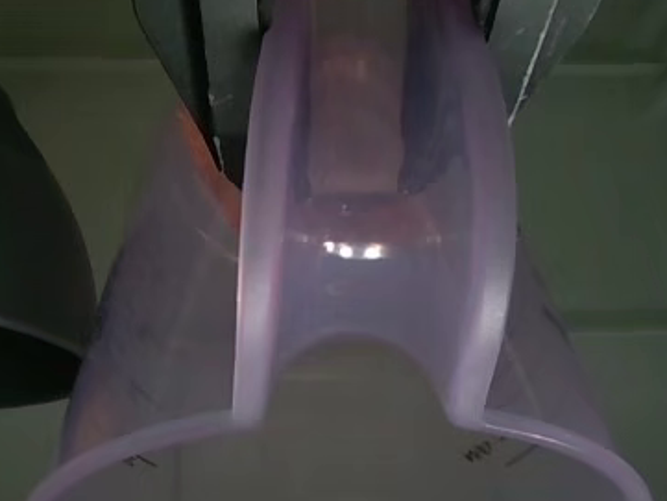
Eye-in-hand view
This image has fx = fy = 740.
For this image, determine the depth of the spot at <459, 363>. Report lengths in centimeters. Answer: 7 cm
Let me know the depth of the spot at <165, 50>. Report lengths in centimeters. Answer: 7 cm
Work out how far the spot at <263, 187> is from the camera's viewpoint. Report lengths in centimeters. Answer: 7 cm
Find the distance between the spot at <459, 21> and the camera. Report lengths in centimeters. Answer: 8 cm
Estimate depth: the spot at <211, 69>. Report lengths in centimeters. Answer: 7 cm
